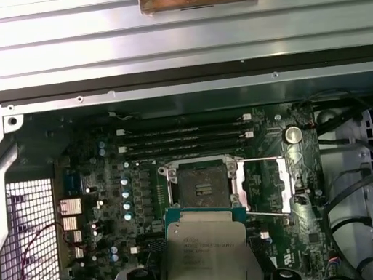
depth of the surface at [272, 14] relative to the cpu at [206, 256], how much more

0.221m

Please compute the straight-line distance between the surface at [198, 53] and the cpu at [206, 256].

0.280m

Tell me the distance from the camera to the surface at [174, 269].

0.153m

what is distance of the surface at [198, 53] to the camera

0.373m

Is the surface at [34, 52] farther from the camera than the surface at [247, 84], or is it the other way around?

the surface at [34, 52]

